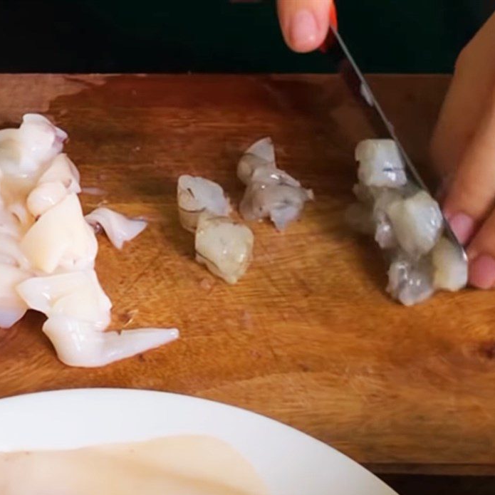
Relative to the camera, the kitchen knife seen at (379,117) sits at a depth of 589 millimetres.
